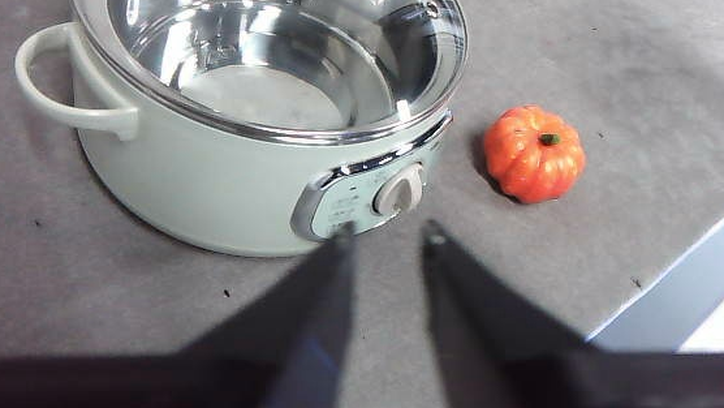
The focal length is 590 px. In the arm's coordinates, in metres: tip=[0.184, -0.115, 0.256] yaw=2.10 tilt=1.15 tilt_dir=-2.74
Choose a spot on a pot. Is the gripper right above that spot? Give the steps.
Pot: at (186, 174)
Going straight down, the gripper lands at: (361, 297)
Gap right in the picture ≈ -0.069 m
Gap up in the picture ≈ 0.128 m
Picture right, in the arm's axes = (cos(yaw), sin(yaw)) = (cos(2.10), sin(2.10)) = (-0.505, 0.863)
Picture up, in the arm's axes = (-sin(yaw), cos(yaw)) = (-0.863, -0.505)
Move = gap right × picture right + gap up × picture up = -0.069 × (-0.505, 0.863) + 0.128 × (-0.863, -0.505) = (-0.076, -0.124) m
Goal = tip + move = (0.184, -0.115) + (-0.076, -0.124) = (0.108, -0.239) m
Length of the move = √((-0.076)² + (-0.124)²) = 0.145 m
Lined up (within 0.02 m)? 0.145 ≥ 0.02, so no
